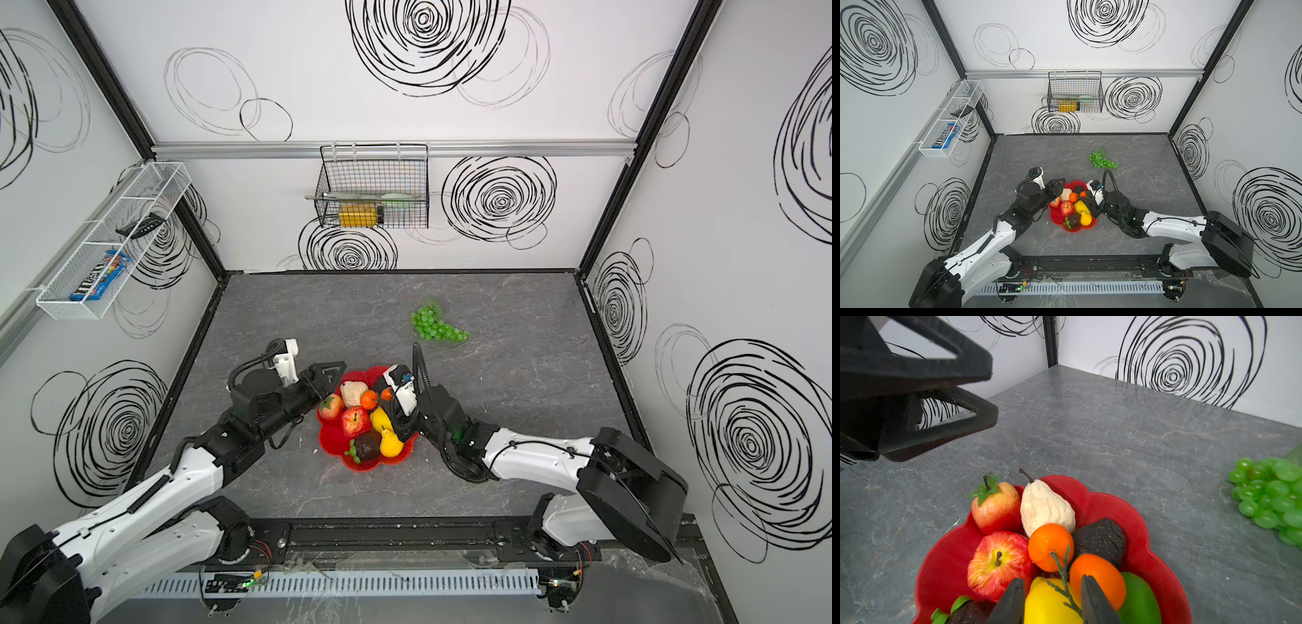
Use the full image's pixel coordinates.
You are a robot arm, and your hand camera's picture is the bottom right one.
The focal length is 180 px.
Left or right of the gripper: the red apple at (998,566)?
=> left
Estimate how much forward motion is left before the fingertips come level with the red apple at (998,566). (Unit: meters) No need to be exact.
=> 0.06m
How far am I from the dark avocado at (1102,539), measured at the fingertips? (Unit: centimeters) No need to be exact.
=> 11cm
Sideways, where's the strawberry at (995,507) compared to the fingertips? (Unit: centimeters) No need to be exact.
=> 6cm to the left
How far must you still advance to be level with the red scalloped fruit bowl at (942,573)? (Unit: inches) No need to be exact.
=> 3in
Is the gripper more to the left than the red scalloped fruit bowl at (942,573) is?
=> no
